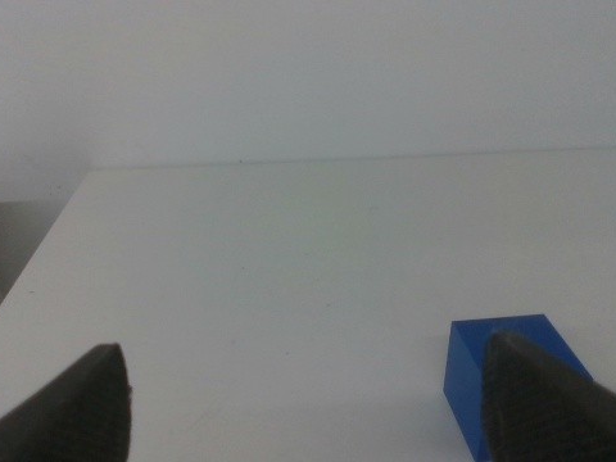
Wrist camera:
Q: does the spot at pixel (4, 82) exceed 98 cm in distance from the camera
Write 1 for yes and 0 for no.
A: 0
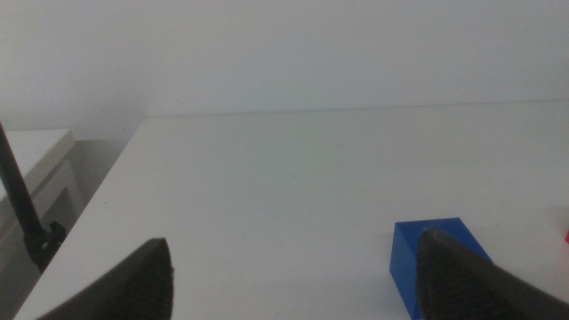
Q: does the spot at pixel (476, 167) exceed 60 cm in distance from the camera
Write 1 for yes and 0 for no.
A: 0
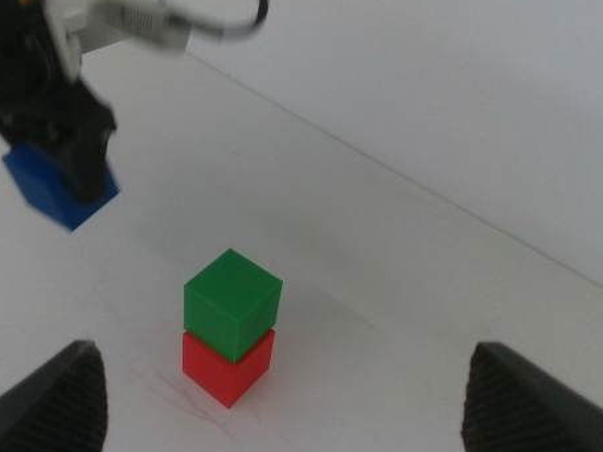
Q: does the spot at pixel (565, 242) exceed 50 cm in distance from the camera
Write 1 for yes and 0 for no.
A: 1
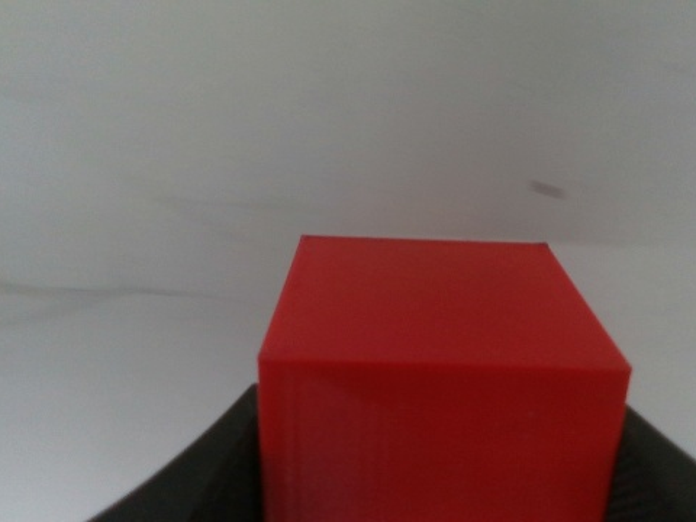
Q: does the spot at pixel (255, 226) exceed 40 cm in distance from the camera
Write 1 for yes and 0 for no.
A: 0
